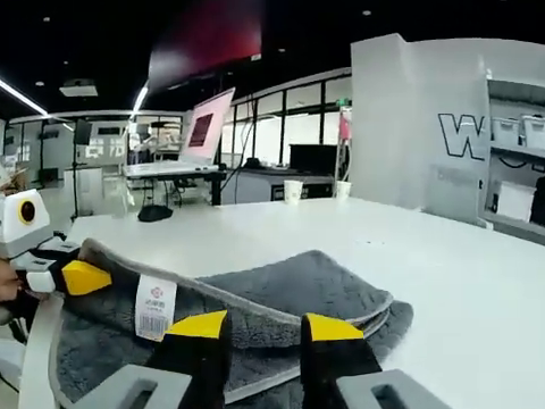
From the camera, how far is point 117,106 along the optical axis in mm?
4907

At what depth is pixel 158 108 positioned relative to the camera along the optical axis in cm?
533.6

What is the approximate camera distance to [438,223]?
2.380ft

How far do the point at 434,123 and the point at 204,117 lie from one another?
8.179 feet

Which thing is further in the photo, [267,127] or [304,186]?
[267,127]

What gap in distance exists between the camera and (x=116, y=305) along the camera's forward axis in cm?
15.8

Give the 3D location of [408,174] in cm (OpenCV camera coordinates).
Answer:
(146.0, -32.2, 227.1)

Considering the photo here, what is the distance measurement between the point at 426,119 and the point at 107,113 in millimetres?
6764

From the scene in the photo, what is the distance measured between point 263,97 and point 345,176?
128.53 inches

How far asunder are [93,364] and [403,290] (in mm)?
368

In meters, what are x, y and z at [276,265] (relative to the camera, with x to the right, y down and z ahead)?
(0.006, 0.078, 0.302)

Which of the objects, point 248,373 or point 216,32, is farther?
point 216,32

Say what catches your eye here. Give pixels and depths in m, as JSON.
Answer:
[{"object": "towel", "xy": [319, 285], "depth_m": 0.255}]

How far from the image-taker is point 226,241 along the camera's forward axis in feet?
1.517

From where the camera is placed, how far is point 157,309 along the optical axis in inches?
5.84

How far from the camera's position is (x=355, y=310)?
8.20 inches

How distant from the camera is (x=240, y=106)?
18.444ft

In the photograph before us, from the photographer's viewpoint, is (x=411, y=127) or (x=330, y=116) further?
(x=330, y=116)
